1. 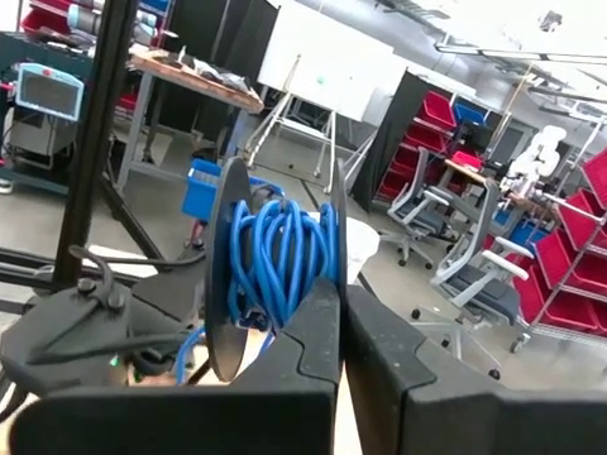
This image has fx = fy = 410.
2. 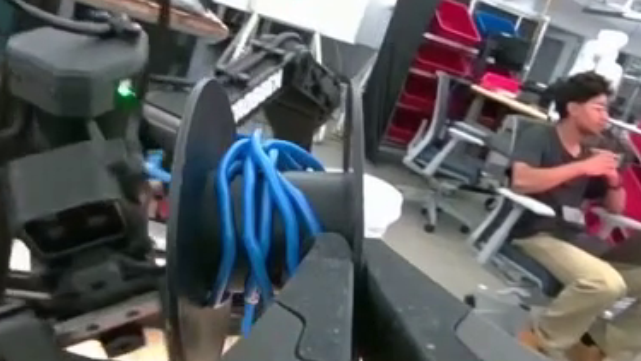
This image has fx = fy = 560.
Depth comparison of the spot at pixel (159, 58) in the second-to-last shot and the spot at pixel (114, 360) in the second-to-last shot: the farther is the spot at pixel (159, 58) in the second-to-last shot.
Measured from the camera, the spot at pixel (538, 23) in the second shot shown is 514cm away.
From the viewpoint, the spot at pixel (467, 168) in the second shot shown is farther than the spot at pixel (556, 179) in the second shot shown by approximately 150cm.
